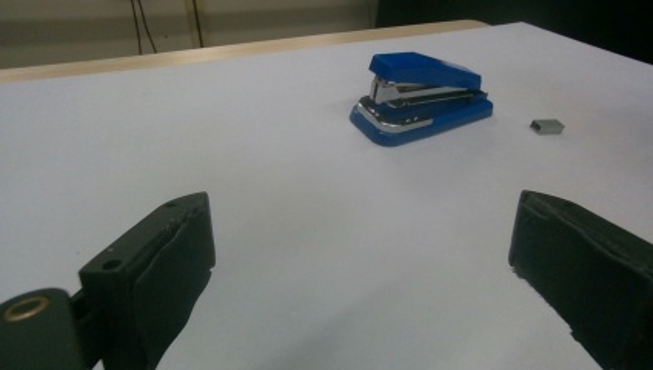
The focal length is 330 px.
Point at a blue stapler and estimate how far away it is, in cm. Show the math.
Pixel: (427, 97)
Edges: (352, 109), (477, 74)
Span in pixels = sqrt((477 - 352)^2 + (109 - 74)^2) = 130 px
Actual span: about 11.4 cm
Depth = focal length * actual span / span in pixels = 330 * 11.4 / 130 = 28.9 cm
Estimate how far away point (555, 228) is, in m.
0.072
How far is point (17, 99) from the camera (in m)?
0.274
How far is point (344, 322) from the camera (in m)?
0.152
